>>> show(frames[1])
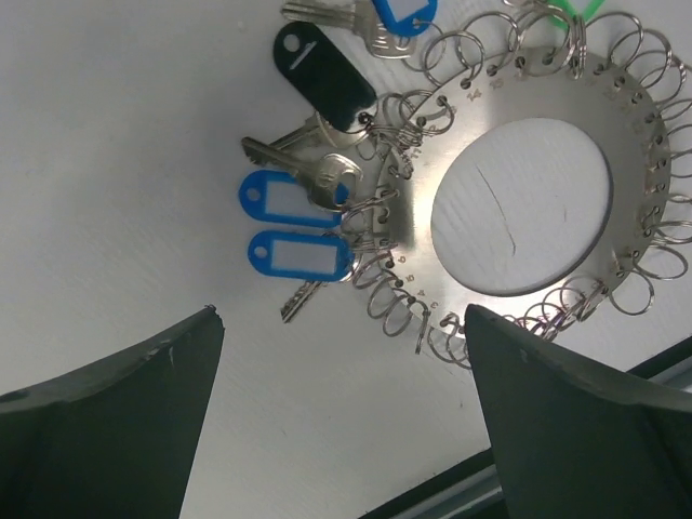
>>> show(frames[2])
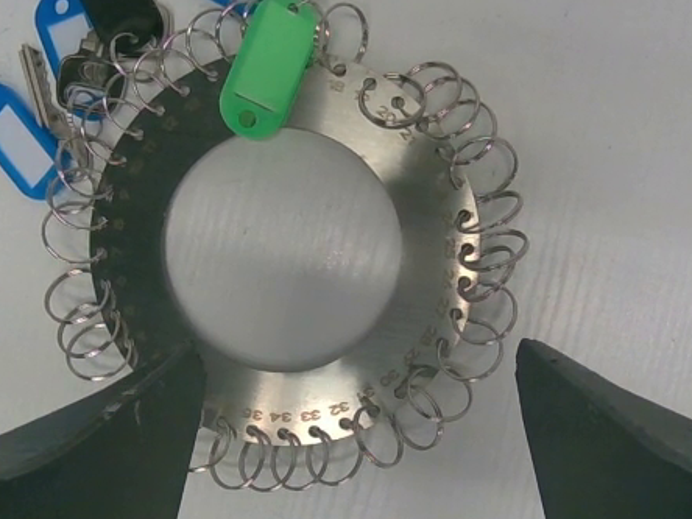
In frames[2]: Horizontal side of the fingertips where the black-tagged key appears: left
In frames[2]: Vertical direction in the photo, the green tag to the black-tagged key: up.
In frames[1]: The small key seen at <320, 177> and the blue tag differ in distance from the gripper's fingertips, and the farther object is the blue tag.
